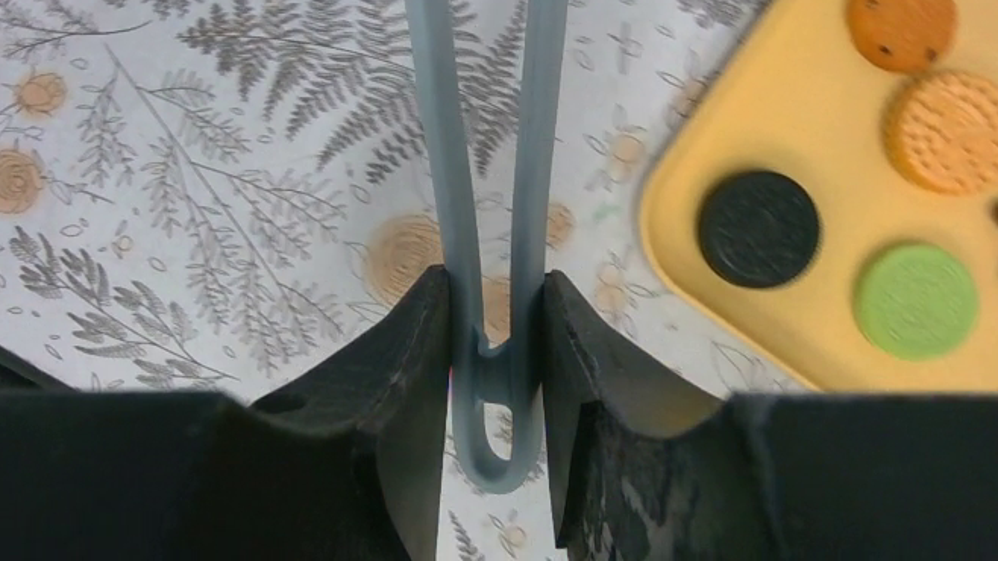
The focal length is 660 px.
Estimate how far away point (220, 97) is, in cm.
27.2
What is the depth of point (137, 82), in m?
0.273
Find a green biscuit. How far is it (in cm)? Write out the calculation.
Pixel: (916, 288)
Edges: (862, 274), (971, 328)
Apparent size = sqrt((971 - 862)^2 + (328 - 274)^2) = 122 px
Physical size: about 4.6 cm
Distance = focal length * physical size / apparent size = 660 * 4.6 / 122 = 24.9 cm
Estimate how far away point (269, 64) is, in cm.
27.2
